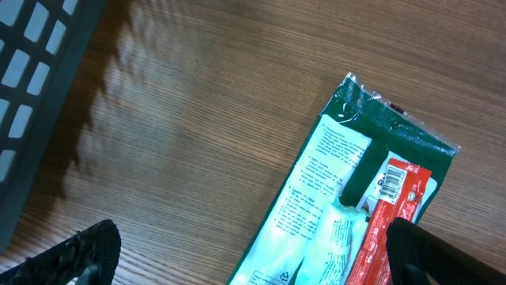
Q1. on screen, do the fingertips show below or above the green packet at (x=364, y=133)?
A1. Below.

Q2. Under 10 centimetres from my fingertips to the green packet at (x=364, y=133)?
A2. Nope.

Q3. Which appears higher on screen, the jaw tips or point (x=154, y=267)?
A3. The jaw tips.

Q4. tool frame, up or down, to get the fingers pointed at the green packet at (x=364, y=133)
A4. Down.

